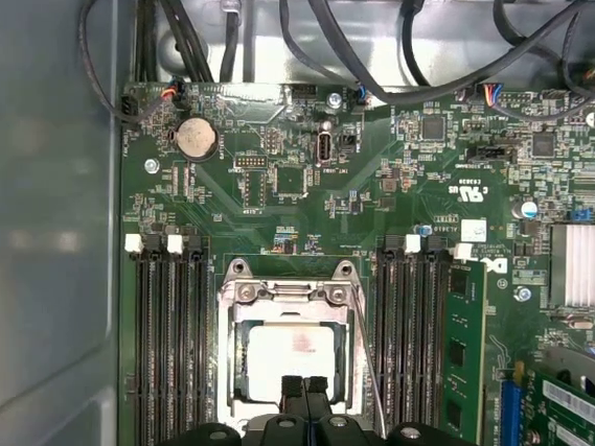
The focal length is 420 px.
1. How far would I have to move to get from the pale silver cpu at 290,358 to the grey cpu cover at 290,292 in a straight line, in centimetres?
About 3.3 cm.
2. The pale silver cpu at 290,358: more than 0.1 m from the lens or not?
Yes.
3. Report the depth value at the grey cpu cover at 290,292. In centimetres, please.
About 20.9 cm.
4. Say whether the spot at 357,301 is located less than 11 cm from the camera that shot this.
No.
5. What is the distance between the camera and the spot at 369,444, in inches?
About 3.9 in.
